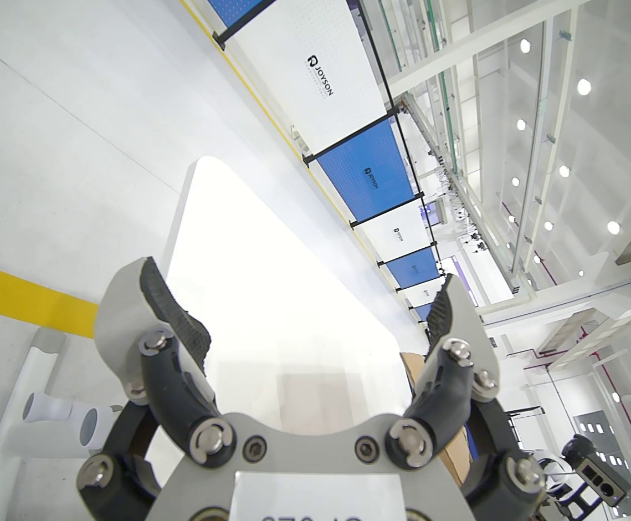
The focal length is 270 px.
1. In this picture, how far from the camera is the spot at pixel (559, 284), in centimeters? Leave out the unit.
621.0
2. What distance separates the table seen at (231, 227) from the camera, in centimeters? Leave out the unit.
31.6
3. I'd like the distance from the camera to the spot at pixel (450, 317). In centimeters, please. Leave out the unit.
9.5
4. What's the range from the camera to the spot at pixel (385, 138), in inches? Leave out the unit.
117.3
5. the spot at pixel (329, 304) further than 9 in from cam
yep
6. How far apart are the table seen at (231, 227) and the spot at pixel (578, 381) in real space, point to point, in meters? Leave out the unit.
9.952
